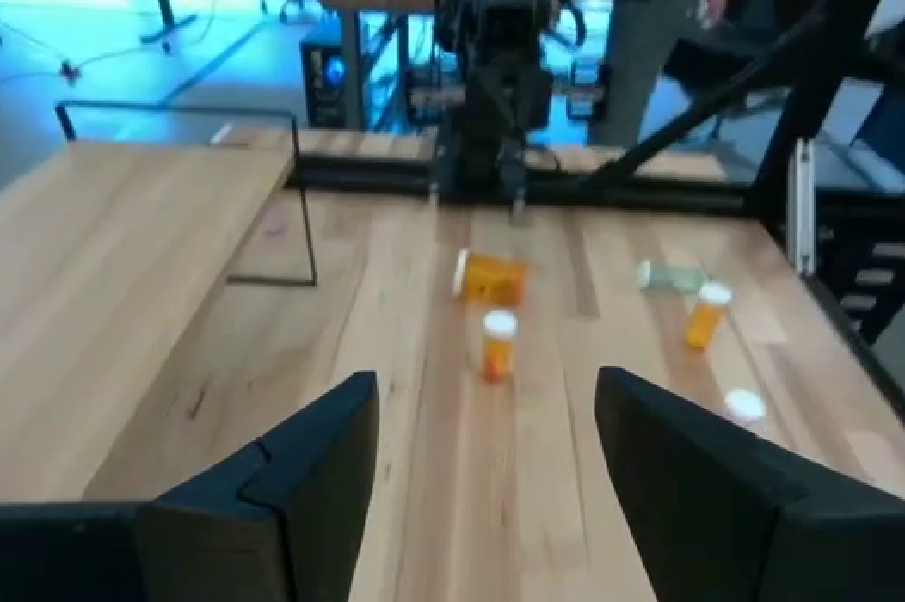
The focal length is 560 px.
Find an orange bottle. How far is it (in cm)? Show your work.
Pixel: (714, 294)
Opposite edges: (690, 345), (720, 283)
Apparent size = sqrt((720 - 690)^2 + (345 - 283)^2) = 69 px
Actual size ≈ 6.5 cm
Depth = focal length * actual size / apparent size = 560 * 6.5 / 69 = 52.8 cm
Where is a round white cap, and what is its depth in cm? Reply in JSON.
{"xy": [745, 403], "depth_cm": 38.8}
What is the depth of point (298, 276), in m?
0.585
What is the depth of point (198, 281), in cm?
33.7
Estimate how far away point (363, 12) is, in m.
1.910
